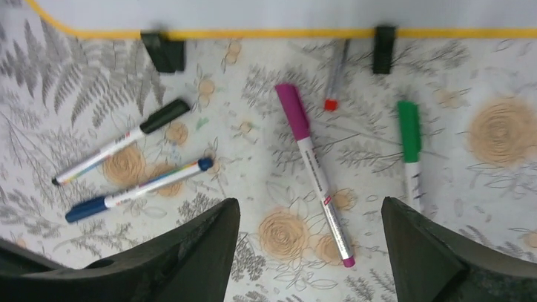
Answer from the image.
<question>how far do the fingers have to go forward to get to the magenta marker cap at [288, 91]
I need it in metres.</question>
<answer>0.103 meters.</answer>
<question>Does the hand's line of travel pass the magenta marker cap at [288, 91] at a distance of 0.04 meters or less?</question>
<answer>Yes.</answer>
